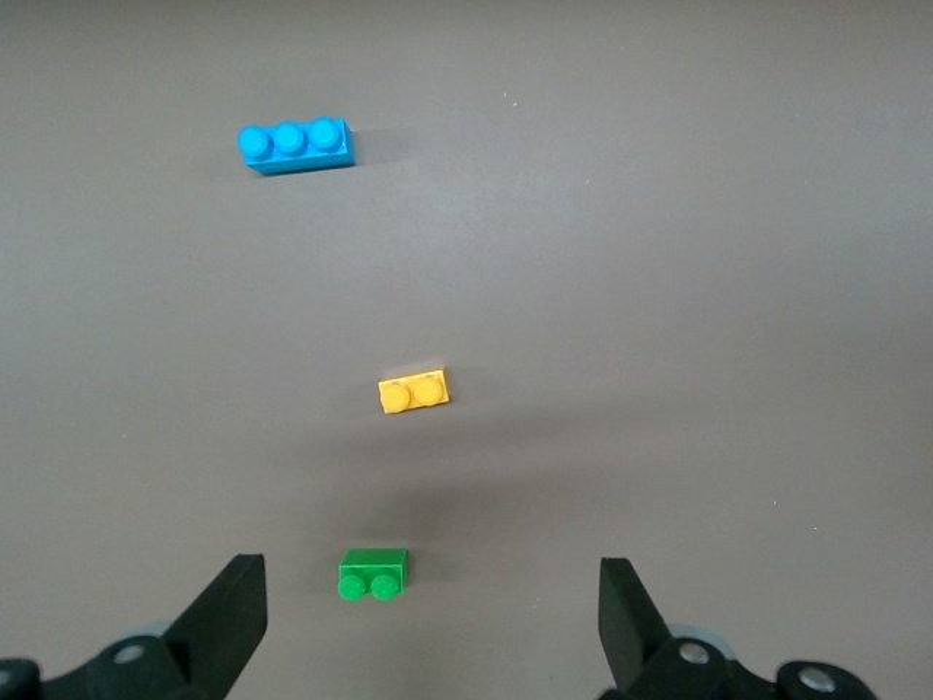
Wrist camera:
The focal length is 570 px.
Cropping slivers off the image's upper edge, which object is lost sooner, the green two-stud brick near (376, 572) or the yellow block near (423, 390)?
the yellow block
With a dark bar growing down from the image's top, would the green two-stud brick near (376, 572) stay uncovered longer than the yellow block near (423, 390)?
yes
